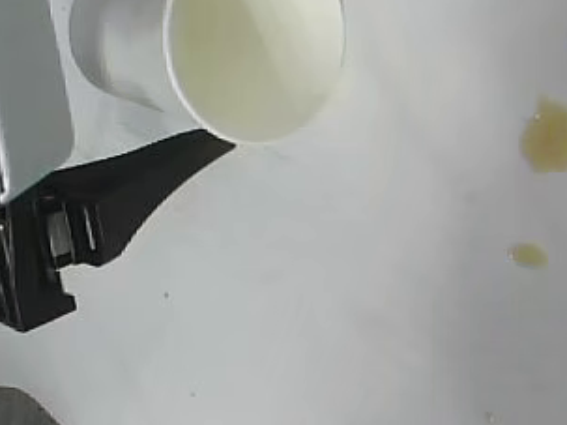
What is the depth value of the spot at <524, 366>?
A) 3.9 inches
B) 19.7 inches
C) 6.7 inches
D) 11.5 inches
D)

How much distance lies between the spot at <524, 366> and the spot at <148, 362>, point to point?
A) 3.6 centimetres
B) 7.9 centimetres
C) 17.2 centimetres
C)

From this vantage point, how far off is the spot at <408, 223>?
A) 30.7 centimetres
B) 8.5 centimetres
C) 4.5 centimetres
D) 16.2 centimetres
A)

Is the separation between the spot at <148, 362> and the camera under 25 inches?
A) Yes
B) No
A)

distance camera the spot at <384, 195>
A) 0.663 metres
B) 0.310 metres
B)

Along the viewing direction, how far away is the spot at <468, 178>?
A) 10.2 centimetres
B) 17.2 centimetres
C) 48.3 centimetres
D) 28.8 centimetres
D)

